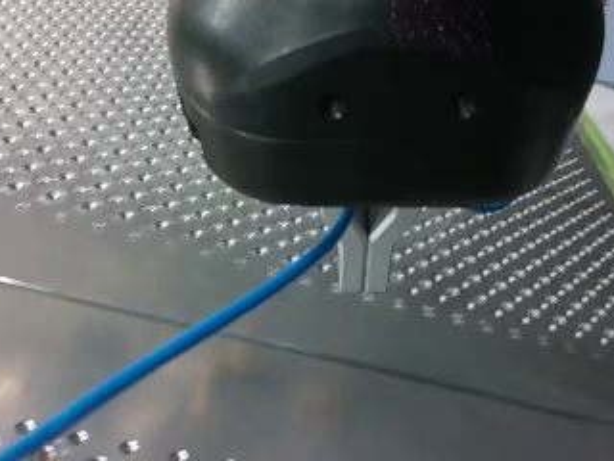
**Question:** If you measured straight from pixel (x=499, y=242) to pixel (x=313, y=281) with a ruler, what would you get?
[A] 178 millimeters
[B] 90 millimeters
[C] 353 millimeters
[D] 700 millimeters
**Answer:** [A] 178 millimeters

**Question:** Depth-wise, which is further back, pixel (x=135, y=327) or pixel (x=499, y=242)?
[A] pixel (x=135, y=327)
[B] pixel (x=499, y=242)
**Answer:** [B] pixel (x=499, y=242)

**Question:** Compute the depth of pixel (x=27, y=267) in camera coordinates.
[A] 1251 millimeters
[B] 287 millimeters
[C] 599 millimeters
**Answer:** [B] 287 millimeters

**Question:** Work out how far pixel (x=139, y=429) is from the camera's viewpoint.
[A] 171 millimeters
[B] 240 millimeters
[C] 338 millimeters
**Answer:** [B] 240 millimeters

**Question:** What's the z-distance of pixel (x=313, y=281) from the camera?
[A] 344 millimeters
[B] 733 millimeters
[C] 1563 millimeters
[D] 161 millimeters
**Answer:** [A] 344 millimeters

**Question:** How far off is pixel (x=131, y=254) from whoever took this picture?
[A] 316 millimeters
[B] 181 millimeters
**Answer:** [A] 316 millimeters

